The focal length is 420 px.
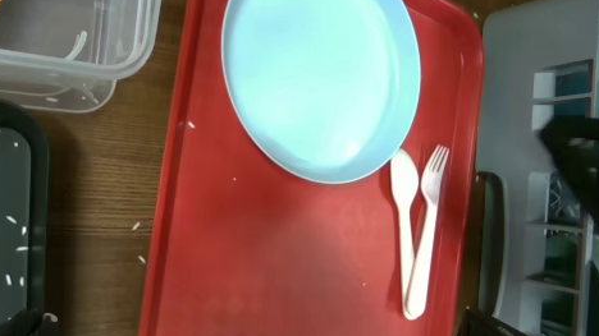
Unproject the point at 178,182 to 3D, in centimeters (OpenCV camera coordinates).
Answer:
(-8.3, 1.0, 27.6)

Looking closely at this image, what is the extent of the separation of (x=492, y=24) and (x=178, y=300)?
40.5cm

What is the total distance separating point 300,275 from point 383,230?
9.2 centimetres

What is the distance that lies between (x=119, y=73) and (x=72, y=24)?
0.359ft

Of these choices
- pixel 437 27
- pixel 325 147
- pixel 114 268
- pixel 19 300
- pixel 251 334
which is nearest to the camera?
pixel 19 300

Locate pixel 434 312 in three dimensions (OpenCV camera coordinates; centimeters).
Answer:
(12.9, 14.0, 40.9)

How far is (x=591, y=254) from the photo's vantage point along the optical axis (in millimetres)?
371

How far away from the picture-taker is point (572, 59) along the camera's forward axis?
1.272 feet

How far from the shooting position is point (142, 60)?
0.169 meters

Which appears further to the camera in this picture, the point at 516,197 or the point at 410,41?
the point at 516,197

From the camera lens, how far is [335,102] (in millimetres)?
347

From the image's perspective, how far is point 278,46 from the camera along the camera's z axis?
318 millimetres

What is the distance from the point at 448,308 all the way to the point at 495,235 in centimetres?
9.0

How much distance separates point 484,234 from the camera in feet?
1.488

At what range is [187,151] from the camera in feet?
0.919

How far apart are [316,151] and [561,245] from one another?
23.9 centimetres

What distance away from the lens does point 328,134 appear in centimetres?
34.3

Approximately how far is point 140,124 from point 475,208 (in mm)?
347

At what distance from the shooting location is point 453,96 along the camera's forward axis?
16.74 inches

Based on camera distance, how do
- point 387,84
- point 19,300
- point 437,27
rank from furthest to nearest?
point 437,27 → point 387,84 → point 19,300

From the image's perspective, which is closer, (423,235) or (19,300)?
(19,300)

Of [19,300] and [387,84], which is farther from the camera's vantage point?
[387,84]

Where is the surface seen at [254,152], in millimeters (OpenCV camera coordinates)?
(-34, -11, 308)
